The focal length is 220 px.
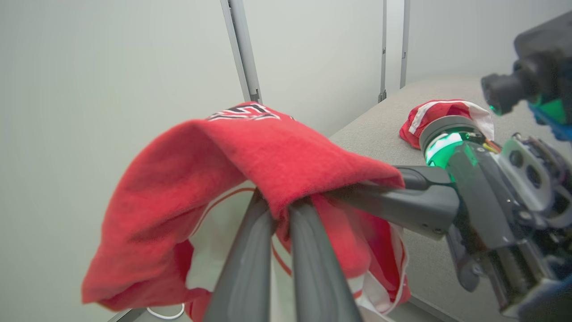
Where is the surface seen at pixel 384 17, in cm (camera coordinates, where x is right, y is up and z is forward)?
(61.6, 84.8, 132.9)

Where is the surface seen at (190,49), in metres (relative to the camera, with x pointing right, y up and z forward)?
(-0.255, 0.278, 0.574)

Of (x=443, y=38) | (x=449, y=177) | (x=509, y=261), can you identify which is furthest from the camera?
(x=443, y=38)

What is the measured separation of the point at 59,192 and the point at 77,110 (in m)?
0.18

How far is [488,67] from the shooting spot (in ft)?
3.49

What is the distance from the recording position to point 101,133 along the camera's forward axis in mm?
474

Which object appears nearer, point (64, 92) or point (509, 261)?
point (509, 261)

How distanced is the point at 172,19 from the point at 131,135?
302 millimetres

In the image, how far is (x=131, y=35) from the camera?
47.3 centimetres

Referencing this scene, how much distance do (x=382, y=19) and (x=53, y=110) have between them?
1.58 meters

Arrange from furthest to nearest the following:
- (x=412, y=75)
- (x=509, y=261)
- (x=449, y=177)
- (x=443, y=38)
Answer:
1. (x=412, y=75)
2. (x=443, y=38)
3. (x=449, y=177)
4. (x=509, y=261)

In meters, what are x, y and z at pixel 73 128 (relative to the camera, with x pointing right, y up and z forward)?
(-0.443, 0.054, 0.437)

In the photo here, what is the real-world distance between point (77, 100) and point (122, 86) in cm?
9.0

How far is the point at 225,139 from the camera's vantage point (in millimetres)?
84

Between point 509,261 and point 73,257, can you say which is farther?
point 73,257

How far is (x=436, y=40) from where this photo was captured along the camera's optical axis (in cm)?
120.1

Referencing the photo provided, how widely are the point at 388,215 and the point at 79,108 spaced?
0.60m

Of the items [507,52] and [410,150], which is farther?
[507,52]

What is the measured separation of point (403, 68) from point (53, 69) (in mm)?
1637

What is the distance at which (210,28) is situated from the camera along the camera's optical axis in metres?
0.60

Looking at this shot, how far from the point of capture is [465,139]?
0.475 feet

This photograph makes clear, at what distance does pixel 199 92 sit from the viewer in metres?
0.62

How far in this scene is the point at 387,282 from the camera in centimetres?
14.1
